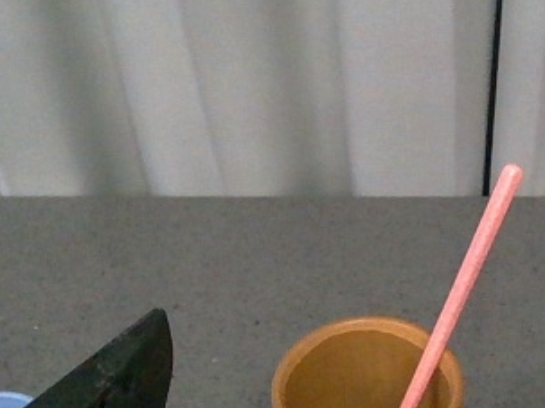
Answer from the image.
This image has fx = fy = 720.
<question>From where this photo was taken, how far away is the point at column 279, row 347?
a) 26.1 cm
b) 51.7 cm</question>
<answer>b</answer>
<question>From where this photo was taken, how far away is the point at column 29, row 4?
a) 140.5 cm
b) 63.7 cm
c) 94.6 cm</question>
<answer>b</answer>
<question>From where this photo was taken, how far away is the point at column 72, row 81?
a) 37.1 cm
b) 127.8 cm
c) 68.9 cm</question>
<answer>c</answer>
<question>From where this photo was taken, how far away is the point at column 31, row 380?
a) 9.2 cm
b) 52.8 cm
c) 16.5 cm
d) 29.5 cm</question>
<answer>b</answer>
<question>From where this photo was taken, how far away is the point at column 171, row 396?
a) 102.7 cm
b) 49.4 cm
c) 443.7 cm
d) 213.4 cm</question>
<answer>b</answer>
